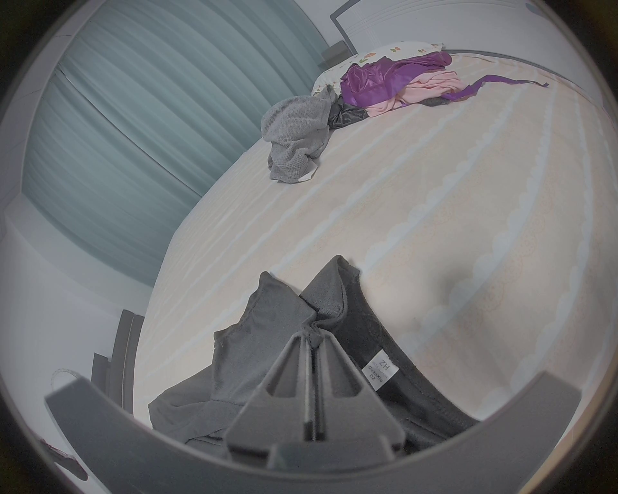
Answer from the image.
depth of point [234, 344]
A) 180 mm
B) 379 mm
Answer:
A
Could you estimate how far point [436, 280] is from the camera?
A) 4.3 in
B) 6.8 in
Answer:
A
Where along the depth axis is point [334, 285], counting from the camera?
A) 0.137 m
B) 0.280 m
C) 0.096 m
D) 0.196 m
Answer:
A
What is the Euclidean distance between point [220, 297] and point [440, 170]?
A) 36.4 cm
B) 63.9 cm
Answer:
A
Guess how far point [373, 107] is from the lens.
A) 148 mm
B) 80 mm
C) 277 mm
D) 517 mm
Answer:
C
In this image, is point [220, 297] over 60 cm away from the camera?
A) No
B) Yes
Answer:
A
